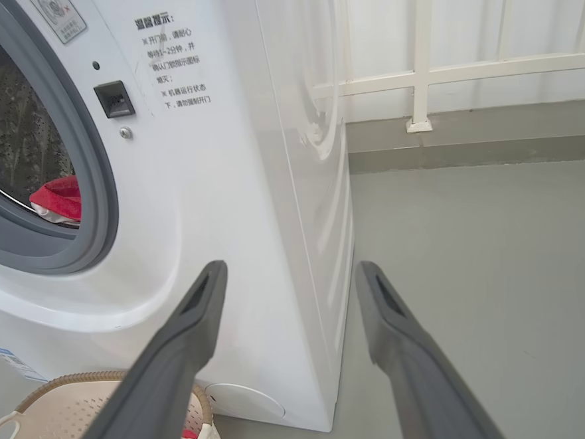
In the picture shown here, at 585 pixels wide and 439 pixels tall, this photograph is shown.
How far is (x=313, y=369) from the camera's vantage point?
1.033ft

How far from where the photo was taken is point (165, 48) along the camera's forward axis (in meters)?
0.160

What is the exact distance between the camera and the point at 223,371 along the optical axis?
35.3 cm

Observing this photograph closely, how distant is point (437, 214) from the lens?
75.9 cm

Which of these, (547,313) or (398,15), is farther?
(398,15)

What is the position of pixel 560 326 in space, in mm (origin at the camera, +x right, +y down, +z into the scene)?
(405, 162, 493)

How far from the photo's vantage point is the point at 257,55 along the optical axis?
0.604ft

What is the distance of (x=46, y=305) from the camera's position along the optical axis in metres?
0.390

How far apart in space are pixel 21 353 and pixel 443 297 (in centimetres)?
70.1

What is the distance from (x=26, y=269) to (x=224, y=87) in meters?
0.356

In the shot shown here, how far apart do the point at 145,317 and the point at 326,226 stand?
21.6 cm

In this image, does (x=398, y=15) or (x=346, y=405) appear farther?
(x=398, y=15)

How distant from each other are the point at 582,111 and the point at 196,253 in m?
1.139

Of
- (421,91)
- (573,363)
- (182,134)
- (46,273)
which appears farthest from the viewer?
(421,91)

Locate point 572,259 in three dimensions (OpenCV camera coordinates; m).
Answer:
(0.503, 0.072, 0.589)

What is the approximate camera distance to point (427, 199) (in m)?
0.812

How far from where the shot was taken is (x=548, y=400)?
1.364ft

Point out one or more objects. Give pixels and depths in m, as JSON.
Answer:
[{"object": "white railing", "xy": [419, 78], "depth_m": 0.894}]
